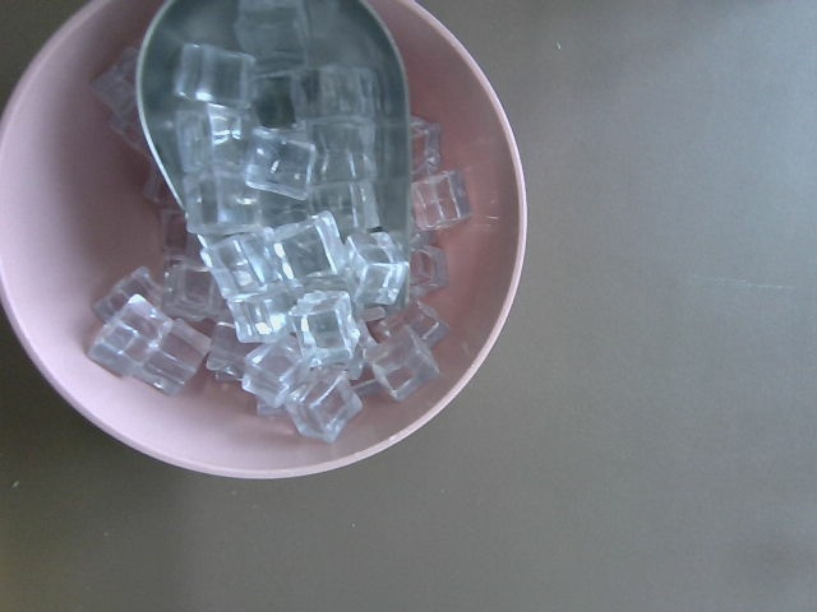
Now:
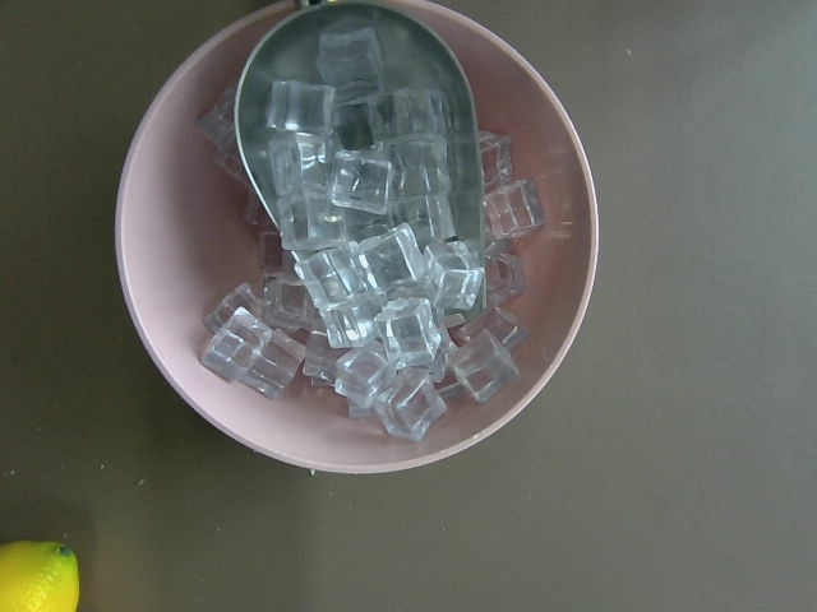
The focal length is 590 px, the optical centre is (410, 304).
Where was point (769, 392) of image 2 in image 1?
[672, 390]
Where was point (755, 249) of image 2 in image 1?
[666, 252]
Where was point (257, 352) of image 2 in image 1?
[154, 345]
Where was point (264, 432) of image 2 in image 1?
[162, 434]
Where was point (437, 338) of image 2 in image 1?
[355, 334]
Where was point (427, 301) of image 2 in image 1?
[346, 295]
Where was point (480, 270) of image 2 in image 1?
[404, 265]
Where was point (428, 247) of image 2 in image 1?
[350, 238]
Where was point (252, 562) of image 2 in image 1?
[145, 568]
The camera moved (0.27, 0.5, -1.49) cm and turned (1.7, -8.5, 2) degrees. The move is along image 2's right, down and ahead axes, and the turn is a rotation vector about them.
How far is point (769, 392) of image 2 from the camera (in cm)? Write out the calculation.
Match in image 1: (672, 390)
Lens distortion: small
Without the rotation = (672, 390) rotated by (-1.7, 8.5, -2) degrees = (790, 404)
Parallax in x = 790 − 769 = 21 px
Pixels from centre = 790 − 410 = 380 px
Depth = (focal length × move right − pixels from centre × move ahead) ÷ parallax = (590 × 0.27 − 380 × (-1.49)) ÷ 21 = (159.3 − (-566.2)) ÷ 21 = 725.5 ÷ 21 = 34.5 cm
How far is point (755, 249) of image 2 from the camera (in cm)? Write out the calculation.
Match in image 1: (666, 252)
Lens distortion: small
Without the rotation = (666, 252) rotated by (-1.7, 8.5, -2) degrees = (775, 255)
Parallax in x = 775 − 755 = 20 px
Pixels from centre = 775 − 410 = 365 px
Depth = (focal length × move right − pixels from centre × move ahead) ÷ parallax = (590 × 0.27 − 365 × (-1.49)) ÷ 20 = (159.3 − (-543.85)) ÷ 20 = 703.15 ÷ 20 = 35.2 cm
